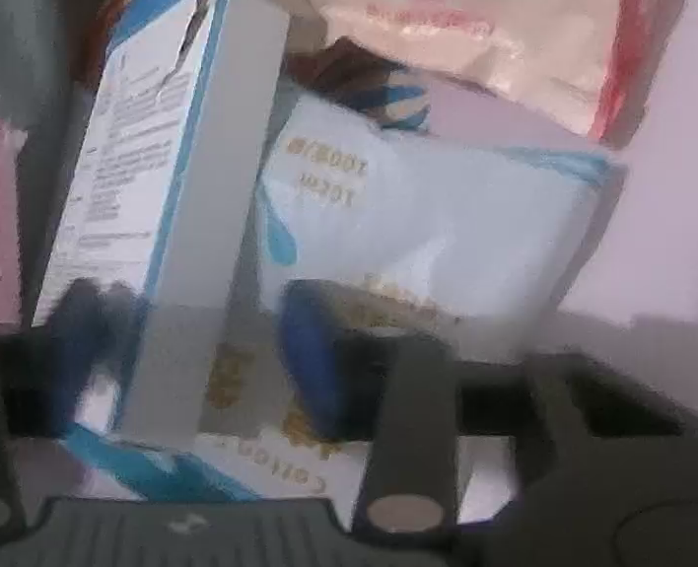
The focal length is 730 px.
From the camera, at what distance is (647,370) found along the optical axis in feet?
0.570

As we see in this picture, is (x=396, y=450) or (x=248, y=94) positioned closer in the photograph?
(x=396, y=450)

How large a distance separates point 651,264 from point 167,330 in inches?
4.64

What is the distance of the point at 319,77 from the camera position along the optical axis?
21.1cm

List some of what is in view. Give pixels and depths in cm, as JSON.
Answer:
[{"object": "blue-and-white carton", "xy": [168, 163], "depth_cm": 16.1}, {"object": "blue cotton-tissue pack", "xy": [423, 232], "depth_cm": 15.0}]

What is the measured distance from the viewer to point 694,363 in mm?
170

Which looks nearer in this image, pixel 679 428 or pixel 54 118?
pixel 679 428

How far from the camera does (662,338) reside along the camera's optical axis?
0.570ft

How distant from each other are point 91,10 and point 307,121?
0.352 ft

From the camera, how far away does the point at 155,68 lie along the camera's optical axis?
182mm

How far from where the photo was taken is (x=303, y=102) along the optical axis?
0.582 ft

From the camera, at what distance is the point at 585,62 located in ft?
0.490

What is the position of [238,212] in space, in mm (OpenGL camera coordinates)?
(-25, 16, -167)

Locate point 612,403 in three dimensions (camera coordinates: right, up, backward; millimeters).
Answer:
(32, -15, -84)

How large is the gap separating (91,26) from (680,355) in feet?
0.690

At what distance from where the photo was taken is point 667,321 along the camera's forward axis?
0.174m

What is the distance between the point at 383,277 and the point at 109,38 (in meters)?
0.124

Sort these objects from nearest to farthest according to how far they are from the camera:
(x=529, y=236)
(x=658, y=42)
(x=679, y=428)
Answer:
1. (x=679, y=428)
2. (x=529, y=236)
3. (x=658, y=42)
